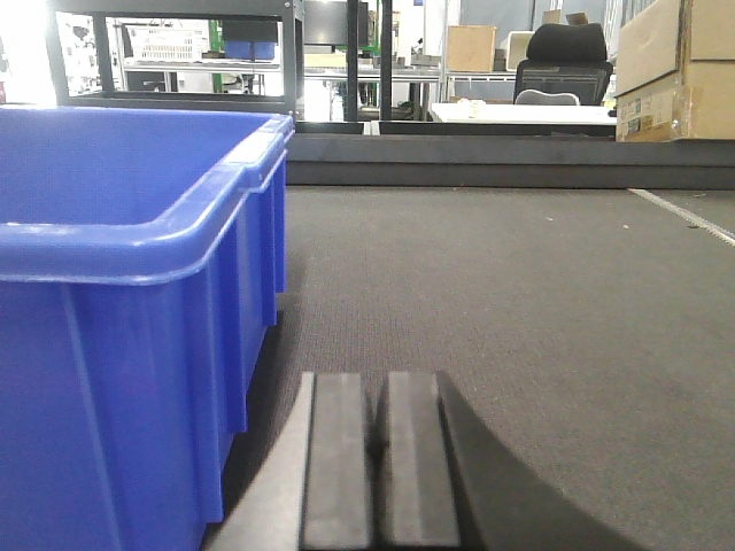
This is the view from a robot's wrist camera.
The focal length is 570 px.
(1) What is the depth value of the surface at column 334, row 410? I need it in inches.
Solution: 3.9
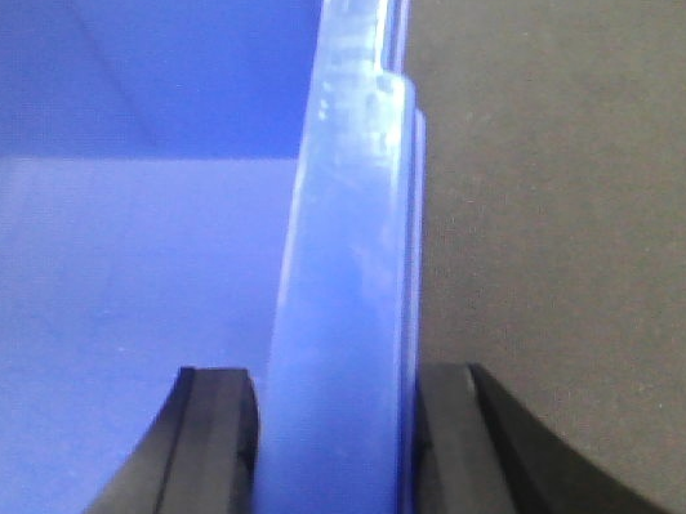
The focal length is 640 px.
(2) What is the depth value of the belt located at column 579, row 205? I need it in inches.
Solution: 20.5
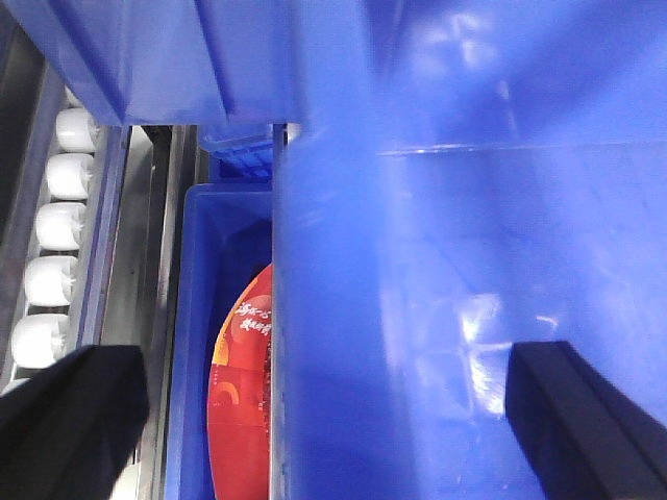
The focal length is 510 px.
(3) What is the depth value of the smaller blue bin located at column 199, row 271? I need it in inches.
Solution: 27.0
